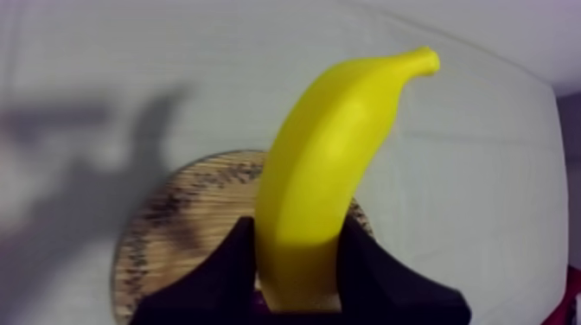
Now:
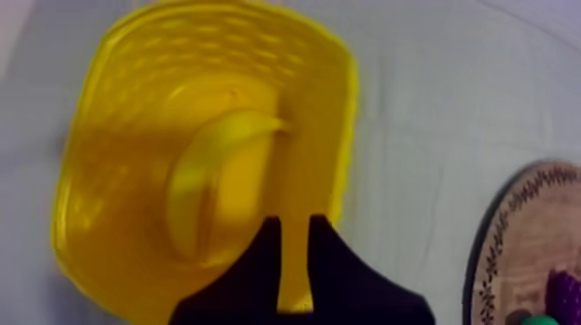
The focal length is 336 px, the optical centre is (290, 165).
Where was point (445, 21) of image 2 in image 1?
[105, 36]
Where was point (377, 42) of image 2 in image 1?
[23, 81]
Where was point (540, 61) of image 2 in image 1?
[242, 59]
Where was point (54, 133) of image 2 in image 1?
out of view
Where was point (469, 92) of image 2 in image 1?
[113, 118]
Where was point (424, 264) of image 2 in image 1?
[64, 304]
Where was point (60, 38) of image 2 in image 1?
out of view
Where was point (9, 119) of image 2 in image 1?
out of view
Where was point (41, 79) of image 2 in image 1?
out of view
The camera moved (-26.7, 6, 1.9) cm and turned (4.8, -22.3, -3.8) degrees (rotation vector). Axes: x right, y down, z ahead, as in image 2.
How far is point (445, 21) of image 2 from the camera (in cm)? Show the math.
Same point in image 1: (105, 36)
Lens distortion: too large to triangulate
Estimated depth ≈ 37.4 cm
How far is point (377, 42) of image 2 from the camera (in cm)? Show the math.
Same point in image 1: (23, 81)
Lens distortion: too large to triangulate
Estimated depth ≈ 36.1 cm
